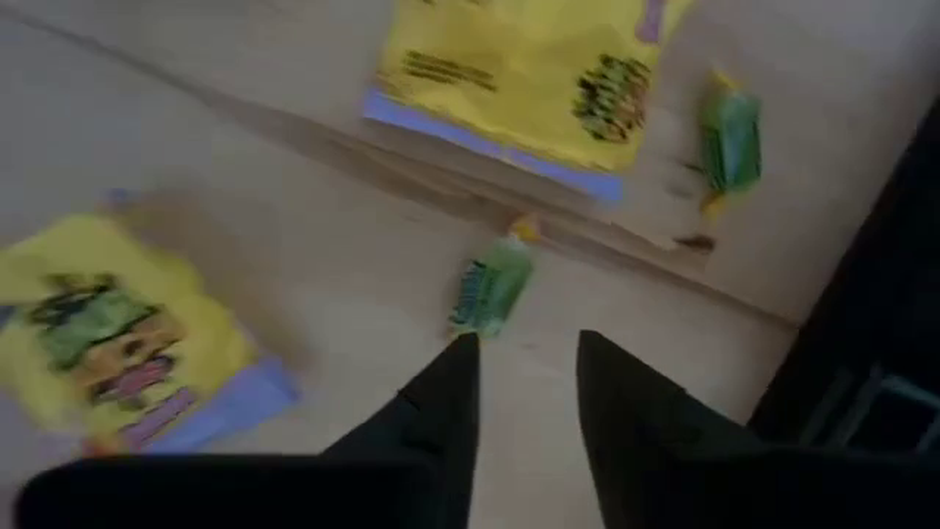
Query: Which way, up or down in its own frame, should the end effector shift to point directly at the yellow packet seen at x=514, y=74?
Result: up
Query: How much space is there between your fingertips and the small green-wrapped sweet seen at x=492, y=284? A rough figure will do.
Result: 0.04m
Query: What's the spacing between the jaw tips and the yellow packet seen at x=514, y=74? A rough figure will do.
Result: 0.07m
